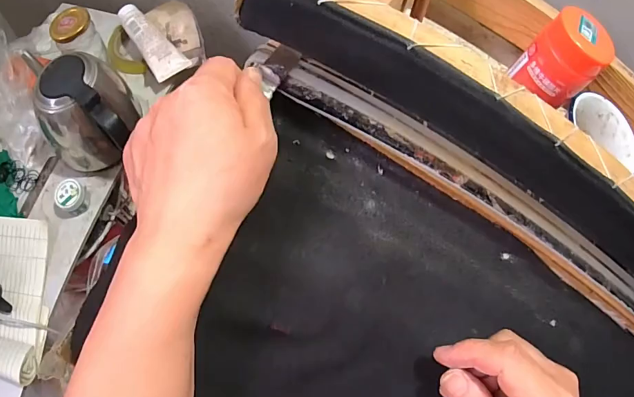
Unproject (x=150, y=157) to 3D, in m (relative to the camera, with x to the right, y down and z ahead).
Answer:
(-0.088, -0.023, 0.213)

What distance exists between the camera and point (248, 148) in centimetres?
21.4

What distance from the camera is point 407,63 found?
21.4 cm

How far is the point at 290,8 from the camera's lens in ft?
0.719

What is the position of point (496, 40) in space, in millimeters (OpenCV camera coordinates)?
(166, -149, 350)

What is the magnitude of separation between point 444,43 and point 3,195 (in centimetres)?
56.7

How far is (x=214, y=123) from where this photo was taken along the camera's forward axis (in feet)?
0.687

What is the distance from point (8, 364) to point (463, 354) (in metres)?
0.523

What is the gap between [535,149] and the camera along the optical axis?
21.2cm

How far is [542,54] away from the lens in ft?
0.820

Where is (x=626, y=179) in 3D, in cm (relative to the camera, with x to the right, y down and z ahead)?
(18.5, -1.6, 20.4)

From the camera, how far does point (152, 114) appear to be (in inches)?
8.64

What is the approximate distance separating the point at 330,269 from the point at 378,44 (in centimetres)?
13.4

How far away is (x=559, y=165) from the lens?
20.9 centimetres

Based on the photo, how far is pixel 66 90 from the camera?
385 millimetres

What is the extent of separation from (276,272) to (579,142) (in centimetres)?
19.5
